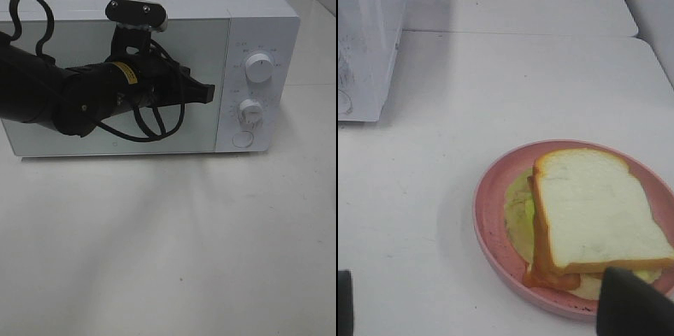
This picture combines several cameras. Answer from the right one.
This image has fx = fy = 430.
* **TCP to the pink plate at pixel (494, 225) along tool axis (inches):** 11.1
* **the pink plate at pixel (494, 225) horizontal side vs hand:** right
